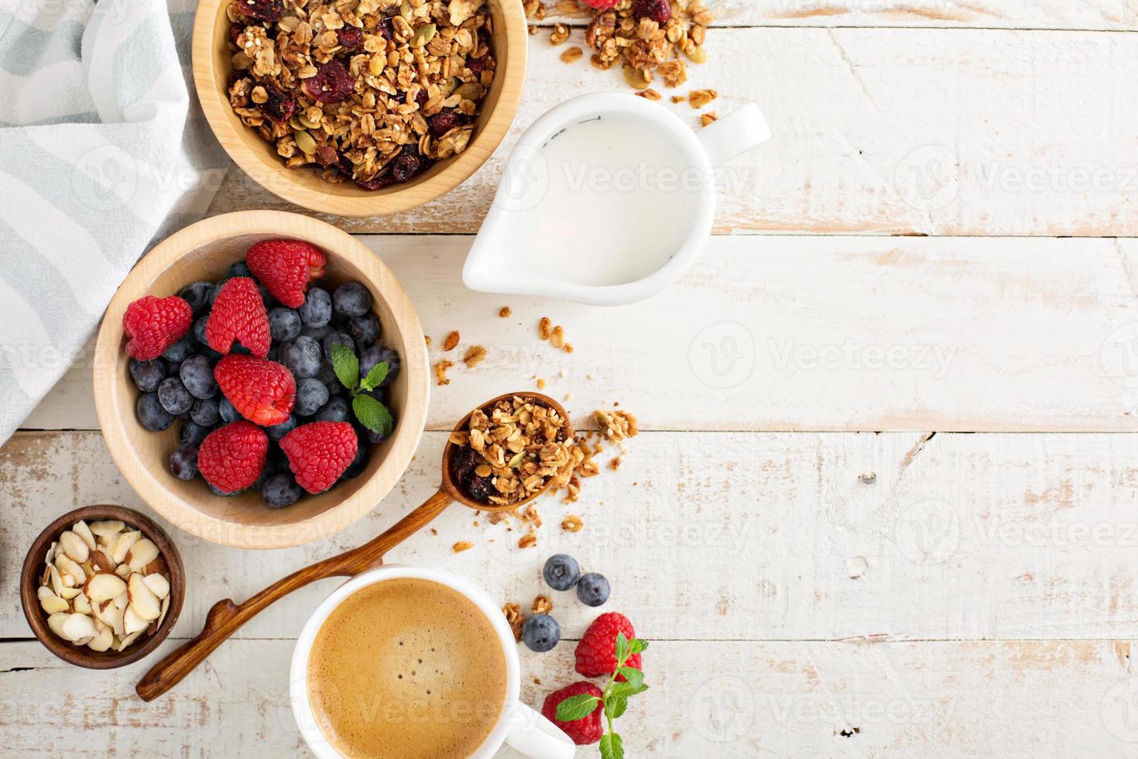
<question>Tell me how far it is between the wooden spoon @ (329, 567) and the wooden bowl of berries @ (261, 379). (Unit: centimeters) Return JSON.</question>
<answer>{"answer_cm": 9}</answer>
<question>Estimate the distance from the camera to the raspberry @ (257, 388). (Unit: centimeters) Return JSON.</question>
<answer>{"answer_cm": 39}</answer>
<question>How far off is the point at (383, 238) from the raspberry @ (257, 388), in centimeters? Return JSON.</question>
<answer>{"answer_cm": 10}</answer>
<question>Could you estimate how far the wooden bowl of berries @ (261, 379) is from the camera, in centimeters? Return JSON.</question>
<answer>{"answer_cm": 39}</answer>
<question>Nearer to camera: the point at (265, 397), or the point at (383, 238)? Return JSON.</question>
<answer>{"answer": "point at (265, 397)"}</answer>
